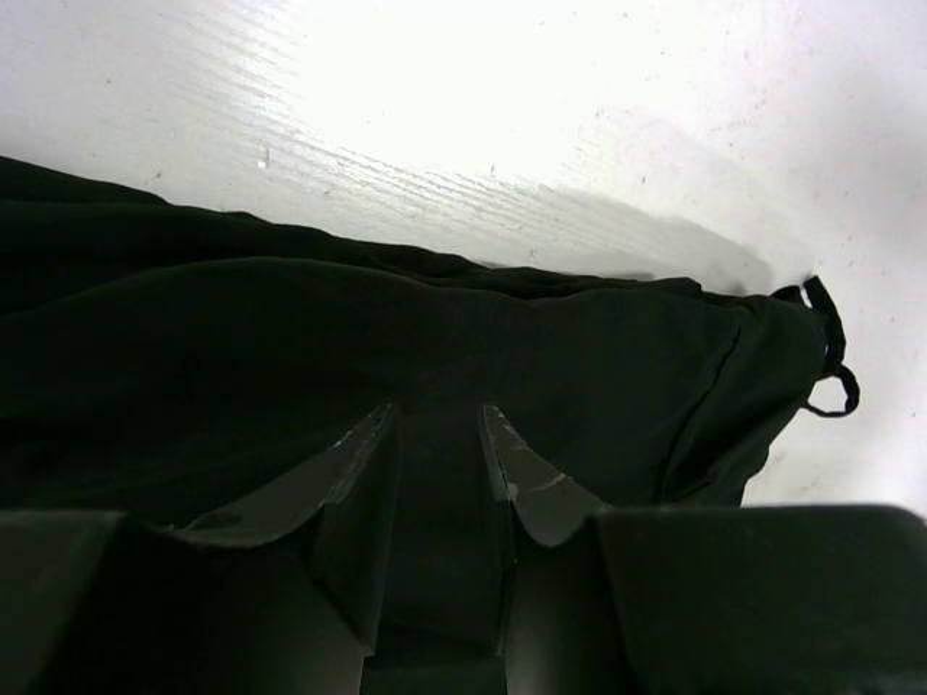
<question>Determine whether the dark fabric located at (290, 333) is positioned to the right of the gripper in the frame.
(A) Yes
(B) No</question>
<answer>B</answer>
